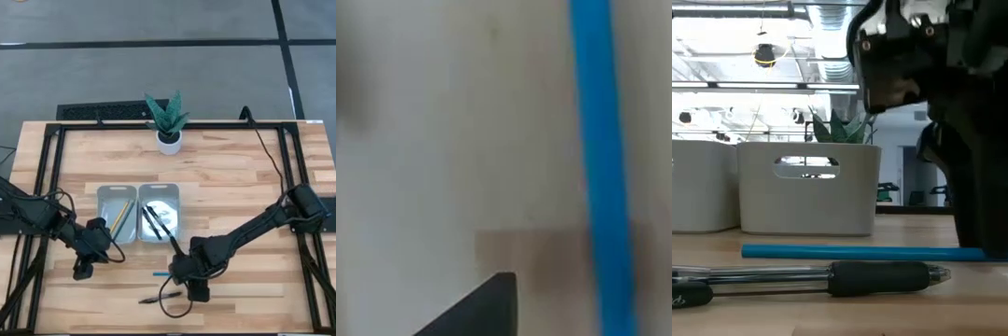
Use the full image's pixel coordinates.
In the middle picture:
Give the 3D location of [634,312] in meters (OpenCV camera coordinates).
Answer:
(0.028, 0.031, 0.109)

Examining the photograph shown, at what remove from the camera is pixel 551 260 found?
0.367 feet

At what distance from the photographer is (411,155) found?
0.378ft

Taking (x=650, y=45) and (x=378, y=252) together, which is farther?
(x=378, y=252)

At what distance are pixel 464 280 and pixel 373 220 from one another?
2.5 centimetres

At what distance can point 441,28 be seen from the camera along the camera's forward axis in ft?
0.36

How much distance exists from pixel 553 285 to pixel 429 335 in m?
0.04

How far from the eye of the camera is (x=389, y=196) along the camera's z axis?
0.387ft

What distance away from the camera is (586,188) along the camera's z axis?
107 millimetres

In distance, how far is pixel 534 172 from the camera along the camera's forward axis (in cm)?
11.0

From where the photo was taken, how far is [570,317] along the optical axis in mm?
113

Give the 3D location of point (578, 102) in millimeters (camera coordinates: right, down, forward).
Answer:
(15, -13, 105)

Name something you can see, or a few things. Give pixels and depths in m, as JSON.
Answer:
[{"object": "blue pencil", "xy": [592, 120], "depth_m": 0.103}]

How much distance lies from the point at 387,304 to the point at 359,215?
0.073 ft

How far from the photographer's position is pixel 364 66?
0.376ft

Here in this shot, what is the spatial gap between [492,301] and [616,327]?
0.04 metres
